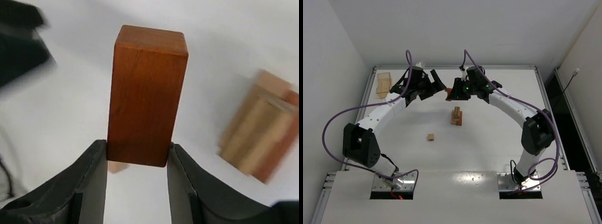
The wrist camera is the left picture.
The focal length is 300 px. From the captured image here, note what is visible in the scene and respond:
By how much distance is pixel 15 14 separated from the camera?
0.583 ft

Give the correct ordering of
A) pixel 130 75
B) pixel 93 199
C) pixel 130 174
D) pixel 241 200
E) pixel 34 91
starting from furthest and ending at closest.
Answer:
1. pixel 34 91
2. pixel 130 174
3. pixel 130 75
4. pixel 93 199
5. pixel 241 200

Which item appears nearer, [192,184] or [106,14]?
[192,184]

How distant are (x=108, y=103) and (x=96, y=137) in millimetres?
55

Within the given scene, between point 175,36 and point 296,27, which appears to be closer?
point 175,36

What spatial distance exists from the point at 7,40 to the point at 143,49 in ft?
0.167

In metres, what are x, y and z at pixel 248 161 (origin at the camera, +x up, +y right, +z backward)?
(-0.039, 0.078, -0.238)

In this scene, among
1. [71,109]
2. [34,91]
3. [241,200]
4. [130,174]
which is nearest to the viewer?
[241,200]

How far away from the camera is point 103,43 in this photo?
39.9 cm

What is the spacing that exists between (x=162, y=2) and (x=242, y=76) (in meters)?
0.128

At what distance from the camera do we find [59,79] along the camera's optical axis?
0.454m

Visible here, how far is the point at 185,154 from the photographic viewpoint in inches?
4.85

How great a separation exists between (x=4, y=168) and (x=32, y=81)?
0.185 metres

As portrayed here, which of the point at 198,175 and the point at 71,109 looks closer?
the point at 198,175

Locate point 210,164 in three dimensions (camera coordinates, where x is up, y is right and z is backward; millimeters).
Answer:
(-58, 68, -335)

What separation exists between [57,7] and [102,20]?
0.094 m

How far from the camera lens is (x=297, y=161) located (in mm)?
286

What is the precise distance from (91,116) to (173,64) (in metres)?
0.318

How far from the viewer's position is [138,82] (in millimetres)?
127

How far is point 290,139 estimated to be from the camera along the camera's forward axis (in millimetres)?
274

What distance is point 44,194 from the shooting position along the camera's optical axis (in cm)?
8.1

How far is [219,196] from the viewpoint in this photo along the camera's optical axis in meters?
0.081

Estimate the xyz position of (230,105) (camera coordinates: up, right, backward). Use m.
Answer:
(0.007, 0.085, -0.315)
